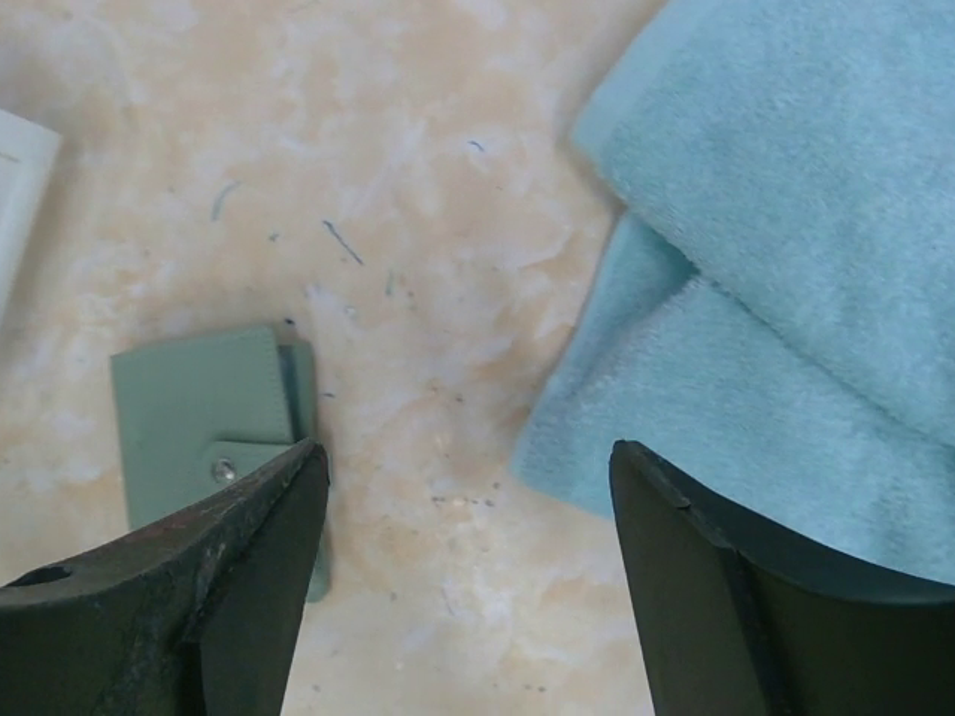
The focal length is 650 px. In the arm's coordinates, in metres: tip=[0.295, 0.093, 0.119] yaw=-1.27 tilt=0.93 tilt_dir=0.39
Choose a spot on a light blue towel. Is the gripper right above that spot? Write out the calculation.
Light blue towel: pixel (854, 149)
Going straight down, the gripper lands at: (507, 430)
Error right in the picture: about 0.114 m
Error up in the picture: about 0.092 m
Picture right, in the arm's axes = (cos(yaw), sin(yaw)) = (cos(-1.27), sin(-1.27)) = (0.296, -0.955)
Picture up, in the arm's axes = (-sin(yaw), cos(yaw)) = (0.955, 0.296)
Move = error right * picture right + error up * picture up = 0.114 * (0.296, -0.955) + 0.092 * (0.955, 0.296) = (0.122, -0.082) m
New position = tip + move = (0.295, 0.093) + (0.122, -0.082) = (0.417, 0.011) m
Distance to move = sqrt(0.122^2 + (-0.082)^2) = 0.147 m
Lined up (within 0.02 m)? 0.147 >= 0.02, so no
